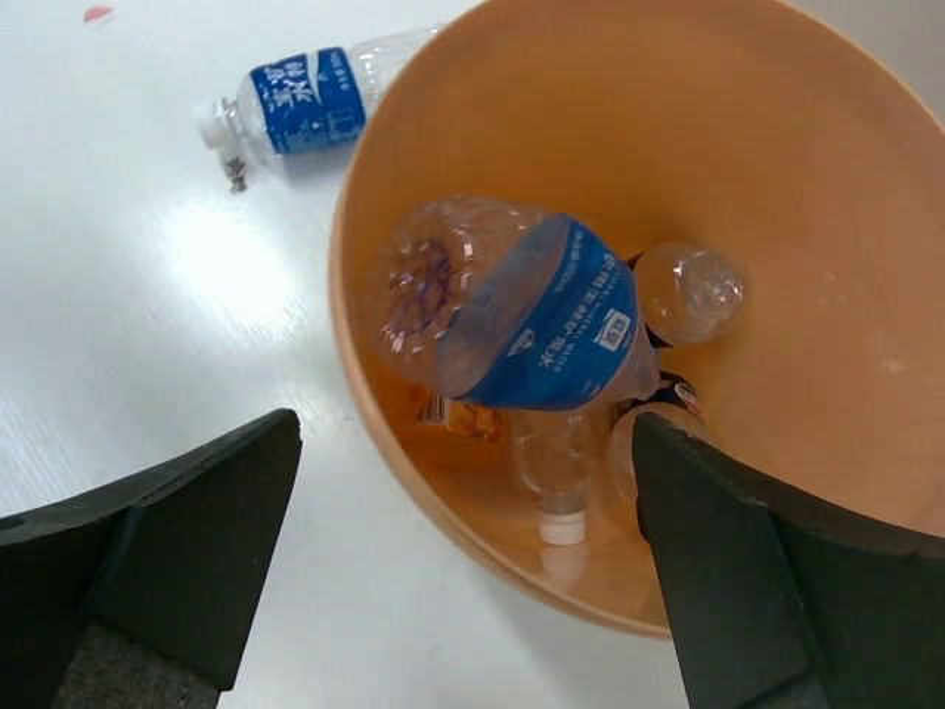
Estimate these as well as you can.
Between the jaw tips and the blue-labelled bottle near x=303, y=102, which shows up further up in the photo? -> The blue-labelled bottle near x=303, y=102.
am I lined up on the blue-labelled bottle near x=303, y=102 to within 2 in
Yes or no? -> no
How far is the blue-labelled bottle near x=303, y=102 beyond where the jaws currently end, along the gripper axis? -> Approximately 30.4 cm.
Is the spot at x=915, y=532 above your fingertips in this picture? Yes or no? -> No.
